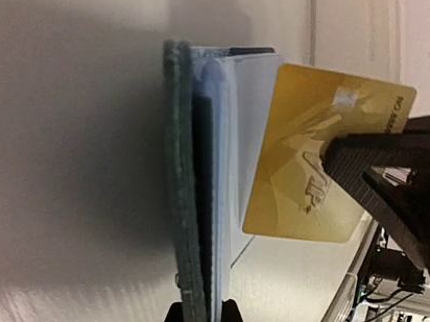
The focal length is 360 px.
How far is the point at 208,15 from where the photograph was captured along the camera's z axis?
0.481 feet

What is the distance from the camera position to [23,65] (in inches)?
3.30

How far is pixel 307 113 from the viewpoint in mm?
128

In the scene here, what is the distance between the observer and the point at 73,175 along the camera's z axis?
104 millimetres

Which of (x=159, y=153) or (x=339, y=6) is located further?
(x=339, y=6)

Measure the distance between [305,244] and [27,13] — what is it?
11.33 inches

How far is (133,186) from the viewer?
0.126m

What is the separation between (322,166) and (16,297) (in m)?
0.117

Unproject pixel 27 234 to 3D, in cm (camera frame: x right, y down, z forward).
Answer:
(-5.4, 2.2, 9.3)

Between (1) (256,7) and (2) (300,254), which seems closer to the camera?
(1) (256,7)

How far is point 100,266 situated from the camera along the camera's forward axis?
0.388 feet

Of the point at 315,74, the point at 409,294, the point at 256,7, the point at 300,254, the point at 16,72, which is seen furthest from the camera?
the point at 409,294

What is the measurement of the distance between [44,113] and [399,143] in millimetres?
123

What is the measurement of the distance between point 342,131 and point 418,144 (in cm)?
3.1

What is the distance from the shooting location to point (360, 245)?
61.3cm

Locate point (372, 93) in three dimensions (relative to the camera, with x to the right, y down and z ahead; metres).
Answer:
(0.059, -0.024, 0.123)

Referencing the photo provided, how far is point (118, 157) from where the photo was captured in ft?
0.388
